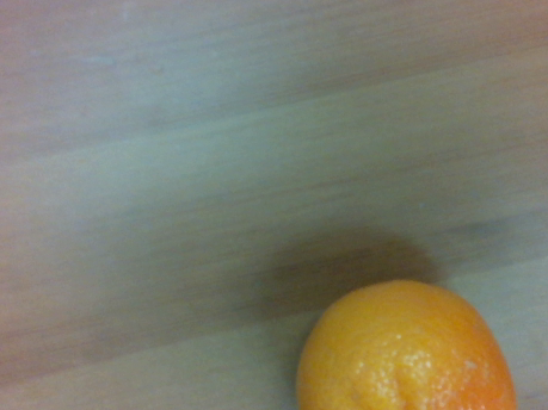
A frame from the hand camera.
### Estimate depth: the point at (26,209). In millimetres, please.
Its depth is about 187 mm.

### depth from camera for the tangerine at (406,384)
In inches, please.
Its depth is about 5.9 in.

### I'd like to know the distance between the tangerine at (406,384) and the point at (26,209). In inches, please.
4.1 in or so.

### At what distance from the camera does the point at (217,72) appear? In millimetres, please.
185 mm.

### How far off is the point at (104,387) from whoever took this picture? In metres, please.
It's roughly 0.194 m from the lens.

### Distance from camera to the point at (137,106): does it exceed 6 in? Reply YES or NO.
YES

